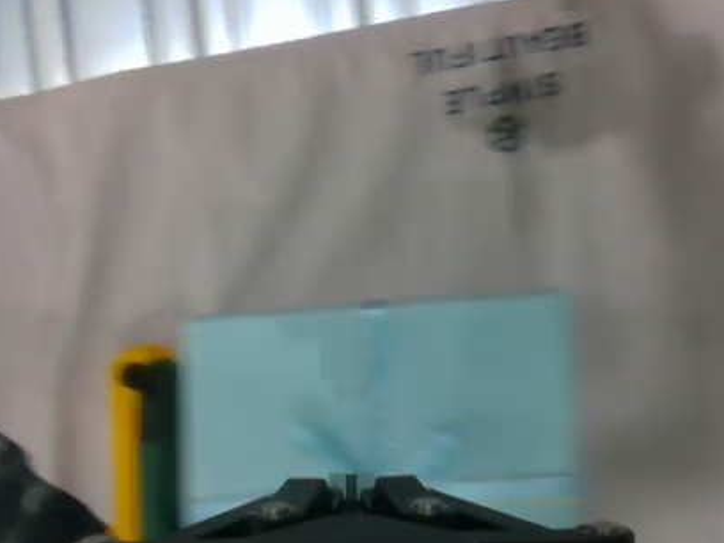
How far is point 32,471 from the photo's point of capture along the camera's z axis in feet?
1.25

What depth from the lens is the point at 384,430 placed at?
0.29 meters

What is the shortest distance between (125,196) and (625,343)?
249 millimetres

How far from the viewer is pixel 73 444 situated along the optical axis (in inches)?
14.96

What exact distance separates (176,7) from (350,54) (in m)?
0.09

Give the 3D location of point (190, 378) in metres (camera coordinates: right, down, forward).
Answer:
(-0.060, 0.038, 0.282)

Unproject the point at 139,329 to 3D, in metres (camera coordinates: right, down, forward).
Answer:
(-0.106, 0.027, 0.381)

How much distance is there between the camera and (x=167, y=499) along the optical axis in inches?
13.56

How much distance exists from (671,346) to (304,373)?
0.640 ft

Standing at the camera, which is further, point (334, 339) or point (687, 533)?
point (687, 533)

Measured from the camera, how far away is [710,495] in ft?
1.26

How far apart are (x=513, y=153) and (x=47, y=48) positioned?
9.05 inches

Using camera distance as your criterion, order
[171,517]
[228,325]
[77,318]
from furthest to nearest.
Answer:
1. [77,318]
2. [171,517]
3. [228,325]

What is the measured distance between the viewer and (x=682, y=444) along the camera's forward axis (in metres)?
0.39

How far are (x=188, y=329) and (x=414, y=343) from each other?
8.2 centimetres

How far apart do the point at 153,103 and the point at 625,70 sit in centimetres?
22.7

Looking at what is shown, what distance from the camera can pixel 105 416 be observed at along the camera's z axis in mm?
379

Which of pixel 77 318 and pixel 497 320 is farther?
pixel 77 318

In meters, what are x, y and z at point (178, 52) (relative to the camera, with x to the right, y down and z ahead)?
(-0.089, -0.106, 0.388)

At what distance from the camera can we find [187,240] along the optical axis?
38.3 centimetres

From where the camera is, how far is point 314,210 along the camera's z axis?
384 mm

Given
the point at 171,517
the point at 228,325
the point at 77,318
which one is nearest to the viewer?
the point at 228,325
